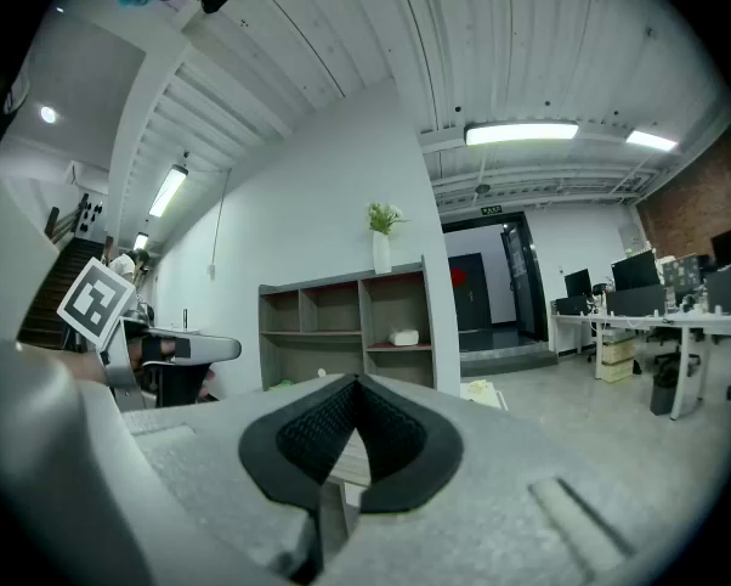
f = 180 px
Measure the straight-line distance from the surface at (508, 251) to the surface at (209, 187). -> Just about 5.39 meters.
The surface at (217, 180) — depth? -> Maybe 1.71 meters.
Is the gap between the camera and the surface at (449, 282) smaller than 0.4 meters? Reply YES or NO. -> NO
